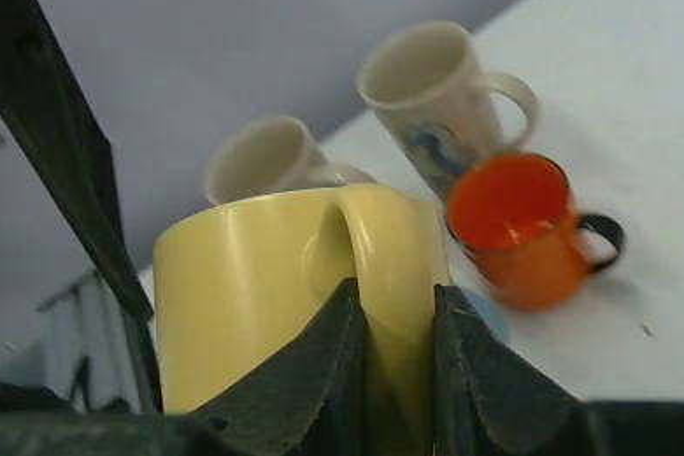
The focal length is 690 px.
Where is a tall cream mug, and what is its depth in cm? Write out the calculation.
Pixel: (421, 102)
Opposite edges: (394, 137), (482, 71)
Size in pixels = sqrt((482 - 394)^2 + (137 - 71)^2) = 110 px
Real size ≈ 8.3 cm
Distance = focal length * real size / size in pixels = 690 * 8.3 / 110 = 52.1 cm
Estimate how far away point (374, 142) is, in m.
0.709
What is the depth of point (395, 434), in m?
0.132
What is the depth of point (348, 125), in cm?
79.9
